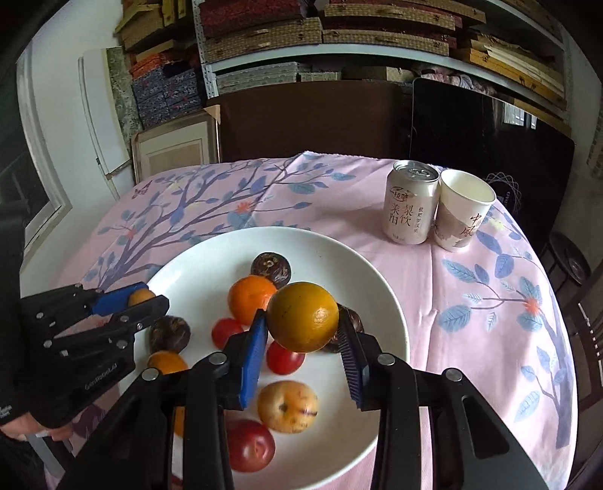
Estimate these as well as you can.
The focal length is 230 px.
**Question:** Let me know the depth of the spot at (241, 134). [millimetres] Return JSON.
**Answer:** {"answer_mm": 957}

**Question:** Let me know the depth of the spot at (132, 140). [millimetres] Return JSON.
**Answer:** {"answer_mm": 983}

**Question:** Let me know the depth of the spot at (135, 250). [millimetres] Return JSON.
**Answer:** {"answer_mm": 306}

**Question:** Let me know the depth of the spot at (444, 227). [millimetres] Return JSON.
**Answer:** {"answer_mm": 234}

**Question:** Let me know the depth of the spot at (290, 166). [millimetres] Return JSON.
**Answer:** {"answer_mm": 414}

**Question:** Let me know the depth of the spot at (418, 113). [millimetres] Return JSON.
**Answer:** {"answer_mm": 676}

